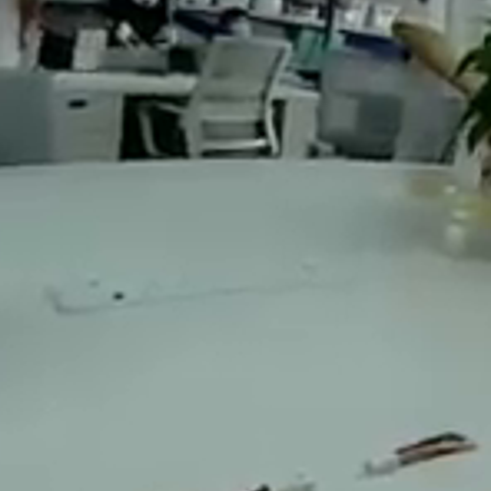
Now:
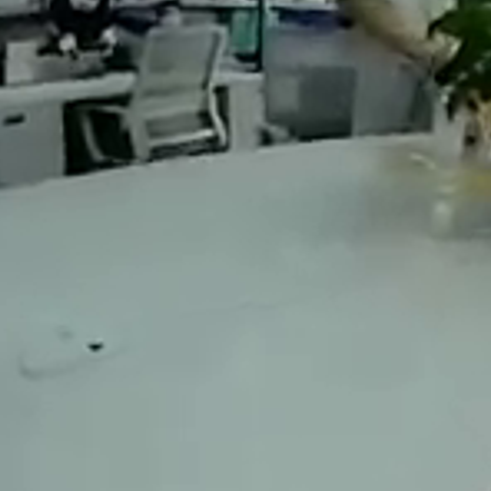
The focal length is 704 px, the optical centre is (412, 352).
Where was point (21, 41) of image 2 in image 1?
[92, 30]
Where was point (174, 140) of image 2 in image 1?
[227, 145]
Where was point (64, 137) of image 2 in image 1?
[122, 128]
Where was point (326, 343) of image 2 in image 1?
[315, 319]
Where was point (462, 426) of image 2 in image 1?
[412, 394]
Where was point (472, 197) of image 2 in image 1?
[483, 224]
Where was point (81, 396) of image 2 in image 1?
[98, 329]
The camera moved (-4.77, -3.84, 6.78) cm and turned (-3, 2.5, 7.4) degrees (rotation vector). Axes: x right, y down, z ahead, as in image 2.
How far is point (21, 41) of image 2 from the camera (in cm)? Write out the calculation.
Match in image 1: (92, 30)
Lens distortion: too large to triangulate
Estimated depth ≈ 459.3 cm
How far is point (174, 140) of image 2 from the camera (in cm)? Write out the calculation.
Match in image 1: (227, 145)
Lens distortion: too large to triangulate
Estimated depth ≈ 330.7 cm
